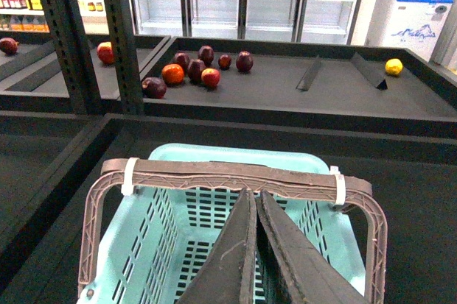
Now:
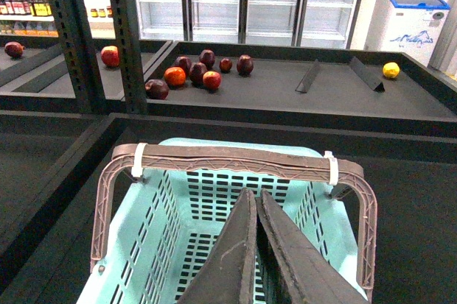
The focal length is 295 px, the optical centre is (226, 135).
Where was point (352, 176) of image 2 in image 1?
[360, 195]
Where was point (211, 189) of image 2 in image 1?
[209, 196]
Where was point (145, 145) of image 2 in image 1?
[136, 160]
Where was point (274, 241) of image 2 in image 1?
on the gripper
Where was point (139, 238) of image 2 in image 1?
[133, 253]
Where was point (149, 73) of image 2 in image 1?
[147, 70]
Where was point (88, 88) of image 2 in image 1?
[81, 88]
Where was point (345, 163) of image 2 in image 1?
[352, 181]
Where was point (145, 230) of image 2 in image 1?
[139, 243]
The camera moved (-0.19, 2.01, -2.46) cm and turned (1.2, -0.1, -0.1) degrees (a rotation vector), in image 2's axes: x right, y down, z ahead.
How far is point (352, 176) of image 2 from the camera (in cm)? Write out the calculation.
Same point in image 1: (360, 195)
Lens distortion: small
With the camera's turn undone = (360, 195) rotated by (-1.2, 0.1, 0.1) degrees = (361, 202)
Disparity in y = 202 - 176 = 26 px
Pixels from centre = 202 - 135 = 67 px
Depth = (focal length * move down - pixels from centre * move ahead) / disparity = (295 * 2.01 - 67 * (-2.46)) / 26 = (592.95 - (-164.82)) / 26 = 757.77 / 26 = 29.1 cm
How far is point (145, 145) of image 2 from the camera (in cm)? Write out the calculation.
Same point in image 1: (136, 160)
Lens distortion: small
With the camera's turn undone = (136, 160) rotated by (-1.2, 0.1, 0.1) degrees = (136, 166)
Disparity in y = 166 - 145 = 21 px
Pixels from centre = 166 - 135 = 31 px
Depth = (focal length * move down - pixels from centre * move ahead) / disparity = (295 * 2.01 - 31 * (-2.46)) / 21 = (592.95 - (-76.26)) / 21 = 669.21 / 21 = 31.9 cm
